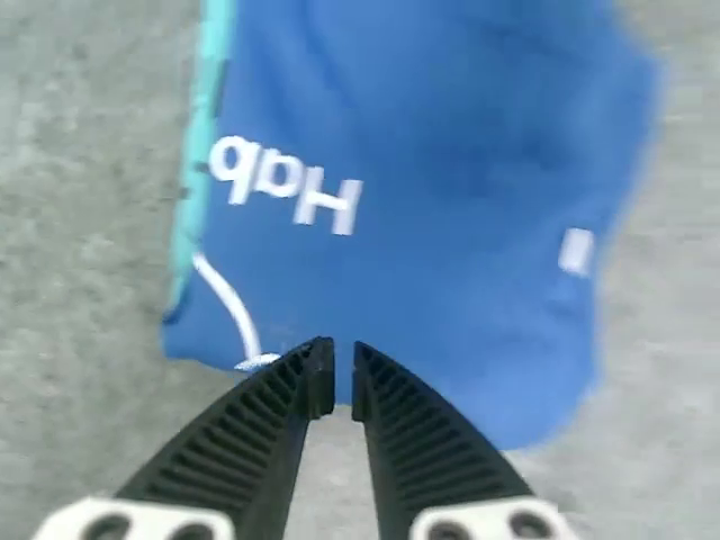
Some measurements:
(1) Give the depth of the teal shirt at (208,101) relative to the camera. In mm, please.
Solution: 180
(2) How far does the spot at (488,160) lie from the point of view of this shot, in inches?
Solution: 8.1
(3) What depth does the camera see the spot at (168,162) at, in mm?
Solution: 191
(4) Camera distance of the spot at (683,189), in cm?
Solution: 23.6
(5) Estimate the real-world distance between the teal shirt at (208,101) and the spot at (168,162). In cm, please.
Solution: 2.9
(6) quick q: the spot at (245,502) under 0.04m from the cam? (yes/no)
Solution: no
